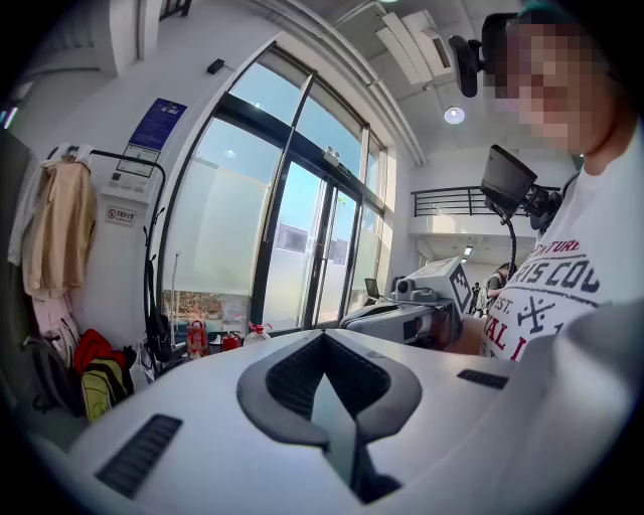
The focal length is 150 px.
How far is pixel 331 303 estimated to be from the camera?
253.4cm

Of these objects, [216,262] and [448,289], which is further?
[216,262]

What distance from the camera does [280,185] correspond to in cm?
171.7

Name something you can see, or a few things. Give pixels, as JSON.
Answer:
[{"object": "beige coat", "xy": [59, 226]}, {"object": "black coat rack", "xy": [149, 249]}]

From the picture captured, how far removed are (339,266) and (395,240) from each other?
71.98 inches

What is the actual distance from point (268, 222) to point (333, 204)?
1166 mm

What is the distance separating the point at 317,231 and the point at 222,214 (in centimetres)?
126.4

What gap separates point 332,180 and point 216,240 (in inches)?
74.64

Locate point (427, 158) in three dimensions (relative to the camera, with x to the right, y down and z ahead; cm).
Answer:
(335.6, -319.9, 381.9)

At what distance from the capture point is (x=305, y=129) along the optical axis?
186.4 centimetres

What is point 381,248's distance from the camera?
3.465 meters

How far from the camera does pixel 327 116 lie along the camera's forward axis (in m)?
2.159

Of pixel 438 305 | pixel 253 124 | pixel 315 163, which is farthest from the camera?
pixel 315 163

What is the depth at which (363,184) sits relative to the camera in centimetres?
279.3

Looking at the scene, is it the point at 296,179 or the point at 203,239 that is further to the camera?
the point at 296,179

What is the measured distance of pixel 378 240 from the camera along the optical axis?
3.458 metres

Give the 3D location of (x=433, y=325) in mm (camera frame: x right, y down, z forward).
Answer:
(135, 84, 154)

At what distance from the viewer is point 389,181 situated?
3.514 metres
